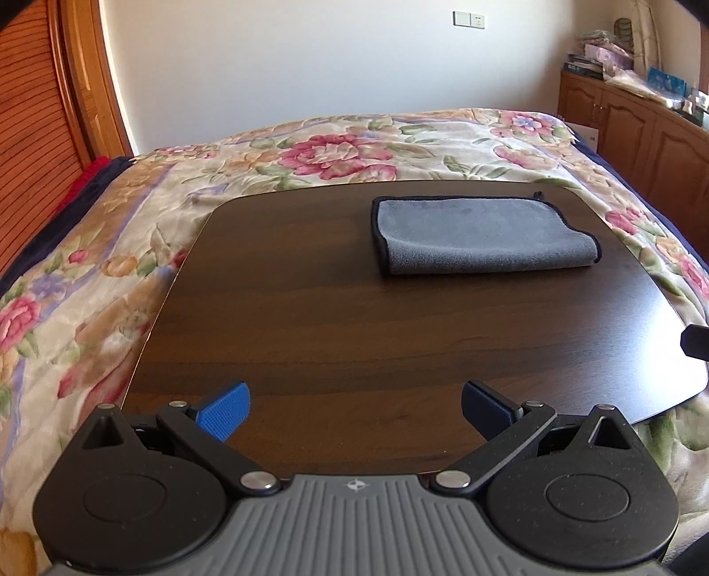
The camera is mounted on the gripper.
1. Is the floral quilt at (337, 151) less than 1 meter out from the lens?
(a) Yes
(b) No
a
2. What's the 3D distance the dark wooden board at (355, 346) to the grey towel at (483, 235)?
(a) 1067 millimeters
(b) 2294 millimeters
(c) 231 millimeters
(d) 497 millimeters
c
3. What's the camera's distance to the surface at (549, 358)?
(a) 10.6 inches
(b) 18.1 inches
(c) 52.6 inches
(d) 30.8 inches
a
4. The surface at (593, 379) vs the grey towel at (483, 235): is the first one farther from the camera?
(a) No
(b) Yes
a
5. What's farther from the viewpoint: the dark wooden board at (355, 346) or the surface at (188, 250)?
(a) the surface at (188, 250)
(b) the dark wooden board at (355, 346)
a
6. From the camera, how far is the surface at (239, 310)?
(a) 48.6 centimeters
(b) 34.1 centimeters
b
